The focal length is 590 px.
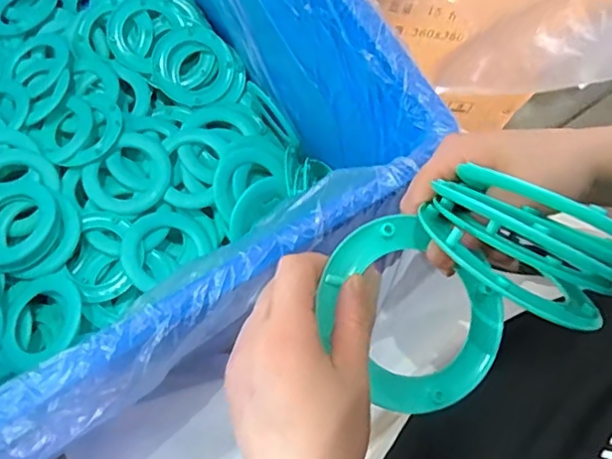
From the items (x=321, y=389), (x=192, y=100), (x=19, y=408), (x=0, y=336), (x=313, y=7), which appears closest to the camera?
(x=321, y=389)

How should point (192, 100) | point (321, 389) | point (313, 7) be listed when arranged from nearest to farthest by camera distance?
1. point (321, 389)
2. point (313, 7)
3. point (192, 100)

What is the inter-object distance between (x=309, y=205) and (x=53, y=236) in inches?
15.29

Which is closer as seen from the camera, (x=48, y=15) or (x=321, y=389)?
(x=321, y=389)

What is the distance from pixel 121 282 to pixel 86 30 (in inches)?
14.27

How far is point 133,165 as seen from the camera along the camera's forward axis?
0.731 m

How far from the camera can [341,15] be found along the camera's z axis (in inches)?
18.67

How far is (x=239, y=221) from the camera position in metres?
0.692

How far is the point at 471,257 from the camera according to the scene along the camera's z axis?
29.0 cm

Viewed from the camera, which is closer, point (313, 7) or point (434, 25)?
point (313, 7)

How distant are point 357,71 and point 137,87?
0.389 meters

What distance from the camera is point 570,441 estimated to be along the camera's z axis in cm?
25.8

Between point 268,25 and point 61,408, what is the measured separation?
17.16 inches

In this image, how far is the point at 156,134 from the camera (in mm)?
753

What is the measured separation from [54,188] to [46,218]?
0.139 feet

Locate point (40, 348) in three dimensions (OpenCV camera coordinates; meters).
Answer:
(-0.297, 0.133, 0.644)

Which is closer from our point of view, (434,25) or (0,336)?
(0,336)

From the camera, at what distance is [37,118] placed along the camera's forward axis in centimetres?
73.8

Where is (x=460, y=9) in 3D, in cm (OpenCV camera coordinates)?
(19.6, -27.9, 75.6)

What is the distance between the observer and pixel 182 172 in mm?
735

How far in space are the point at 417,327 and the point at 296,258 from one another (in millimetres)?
186

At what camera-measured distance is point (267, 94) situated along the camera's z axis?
2.438 feet

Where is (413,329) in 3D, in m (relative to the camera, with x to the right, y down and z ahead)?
(0.084, 0.078, 0.461)
